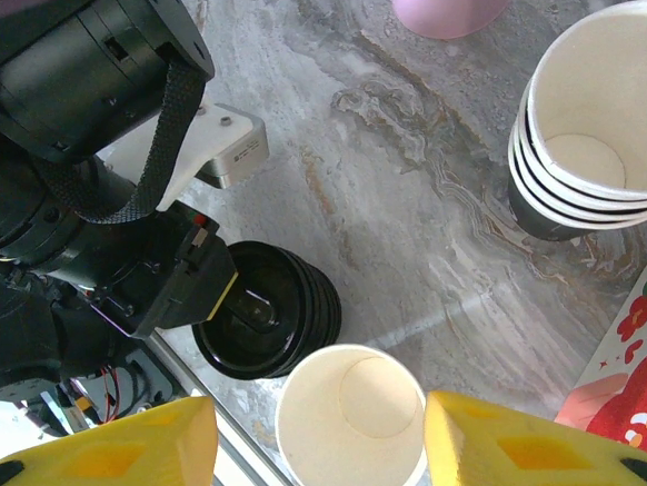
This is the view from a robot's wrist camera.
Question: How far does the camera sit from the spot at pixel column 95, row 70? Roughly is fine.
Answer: 12 cm.

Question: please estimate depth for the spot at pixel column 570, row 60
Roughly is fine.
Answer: 21 cm.

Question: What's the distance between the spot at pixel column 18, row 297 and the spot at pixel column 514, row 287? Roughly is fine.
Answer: 37 cm.

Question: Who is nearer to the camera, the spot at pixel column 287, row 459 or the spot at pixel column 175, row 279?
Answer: The spot at pixel column 175, row 279.

